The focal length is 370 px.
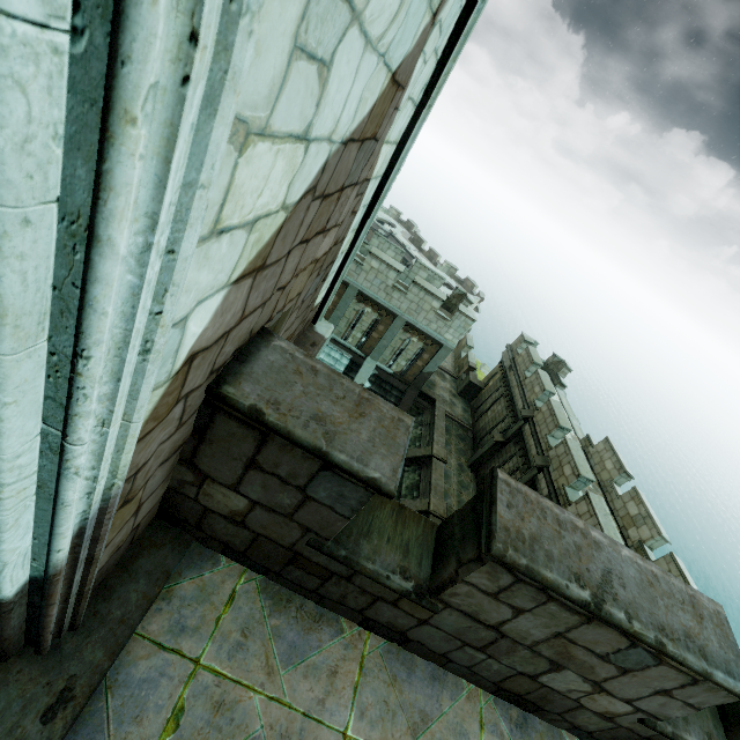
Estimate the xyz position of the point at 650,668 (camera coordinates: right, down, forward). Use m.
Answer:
(2.08, 2.22, 2.74)

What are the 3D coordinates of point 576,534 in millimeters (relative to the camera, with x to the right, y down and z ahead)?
(1564, 1249, 2805)

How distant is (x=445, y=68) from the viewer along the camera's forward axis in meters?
3.12

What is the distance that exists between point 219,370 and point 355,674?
2642 millimetres

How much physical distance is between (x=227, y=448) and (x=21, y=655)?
5.09 ft

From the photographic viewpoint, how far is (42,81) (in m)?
0.58

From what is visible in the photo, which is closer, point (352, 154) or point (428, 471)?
point (352, 154)

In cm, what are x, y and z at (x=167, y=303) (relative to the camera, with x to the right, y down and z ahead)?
(-52, -17, 96)

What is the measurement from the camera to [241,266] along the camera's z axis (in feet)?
4.99

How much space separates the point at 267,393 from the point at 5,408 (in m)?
1.37

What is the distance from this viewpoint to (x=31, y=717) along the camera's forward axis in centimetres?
196

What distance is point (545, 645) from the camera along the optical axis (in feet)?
9.36

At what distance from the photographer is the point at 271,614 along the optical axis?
2.92m

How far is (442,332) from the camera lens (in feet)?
69.0

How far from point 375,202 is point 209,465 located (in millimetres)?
3232

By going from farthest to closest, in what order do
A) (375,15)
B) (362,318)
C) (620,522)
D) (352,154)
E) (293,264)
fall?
(362,318), (620,522), (293,264), (352,154), (375,15)

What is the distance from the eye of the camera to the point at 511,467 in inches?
725

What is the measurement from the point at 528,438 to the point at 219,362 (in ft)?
60.6

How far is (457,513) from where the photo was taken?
3070 mm

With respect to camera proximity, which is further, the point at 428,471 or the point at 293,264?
the point at 428,471

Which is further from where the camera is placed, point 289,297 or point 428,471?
point 428,471

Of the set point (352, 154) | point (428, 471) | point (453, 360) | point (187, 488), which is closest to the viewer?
point (352, 154)

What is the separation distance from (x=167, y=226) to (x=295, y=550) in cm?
263
